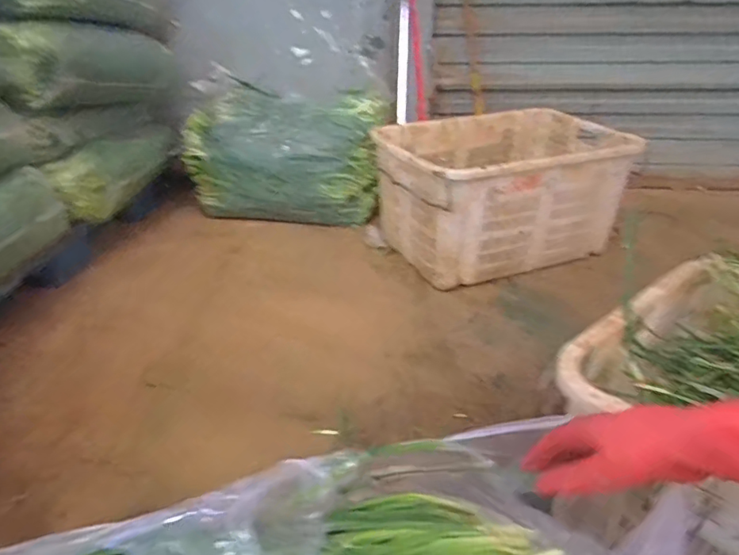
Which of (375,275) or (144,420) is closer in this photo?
(144,420)

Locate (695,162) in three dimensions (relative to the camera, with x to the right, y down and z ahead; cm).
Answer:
(124.2, -43.6, 207.1)

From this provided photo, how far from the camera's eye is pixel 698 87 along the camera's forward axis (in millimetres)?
1937

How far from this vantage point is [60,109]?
136.2 centimetres

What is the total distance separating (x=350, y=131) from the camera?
1.67 m

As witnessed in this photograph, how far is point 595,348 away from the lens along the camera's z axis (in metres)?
0.69

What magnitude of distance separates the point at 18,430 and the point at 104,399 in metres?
0.15

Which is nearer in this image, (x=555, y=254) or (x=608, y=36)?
(x=555, y=254)

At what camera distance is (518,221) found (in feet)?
4.60

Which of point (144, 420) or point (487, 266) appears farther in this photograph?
point (487, 266)

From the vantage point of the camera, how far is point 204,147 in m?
1.69

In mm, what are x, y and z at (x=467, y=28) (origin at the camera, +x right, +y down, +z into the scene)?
(317, -807, 1761)

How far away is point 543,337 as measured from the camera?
4.113 ft

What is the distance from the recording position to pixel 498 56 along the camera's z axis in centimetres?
180.4

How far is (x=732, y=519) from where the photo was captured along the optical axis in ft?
1.76

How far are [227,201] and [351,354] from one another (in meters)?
0.75

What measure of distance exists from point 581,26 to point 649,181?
0.60m

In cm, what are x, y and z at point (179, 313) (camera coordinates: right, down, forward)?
(-48.7, 9.3, 139.5)

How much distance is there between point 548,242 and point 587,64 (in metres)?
0.84

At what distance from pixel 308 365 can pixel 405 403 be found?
0.816 ft

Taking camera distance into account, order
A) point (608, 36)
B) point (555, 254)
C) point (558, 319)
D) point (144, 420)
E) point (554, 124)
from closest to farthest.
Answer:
point (144, 420)
point (558, 319)
point (555, 254)
point (554, 124)
point (608, 36)

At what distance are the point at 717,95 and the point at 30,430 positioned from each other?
231.6cm

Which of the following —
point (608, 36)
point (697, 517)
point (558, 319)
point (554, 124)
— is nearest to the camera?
point (697, 517)
